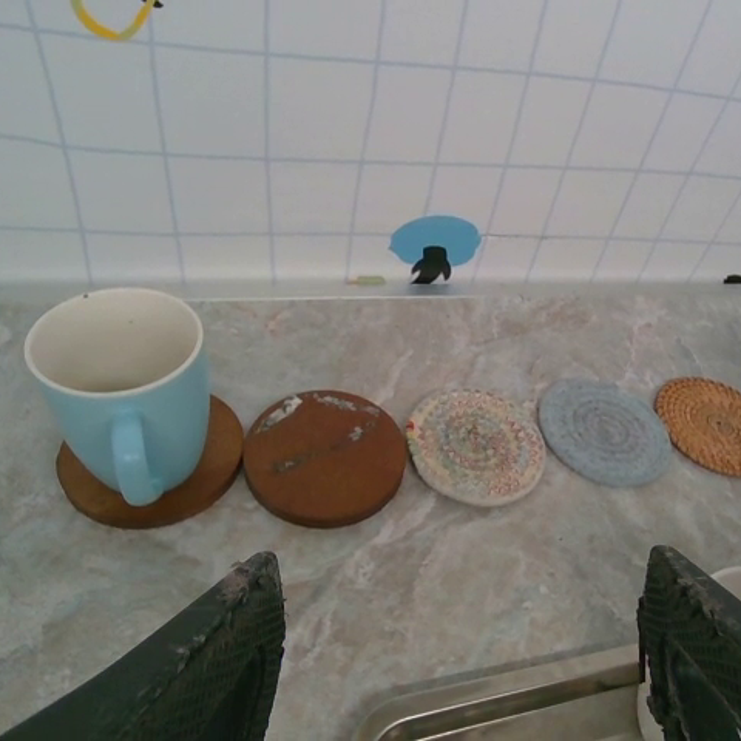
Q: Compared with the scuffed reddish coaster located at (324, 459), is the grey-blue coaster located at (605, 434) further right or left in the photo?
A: Right
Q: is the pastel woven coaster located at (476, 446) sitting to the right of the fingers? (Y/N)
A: Y
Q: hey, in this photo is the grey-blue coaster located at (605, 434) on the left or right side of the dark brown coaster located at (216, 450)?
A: Right
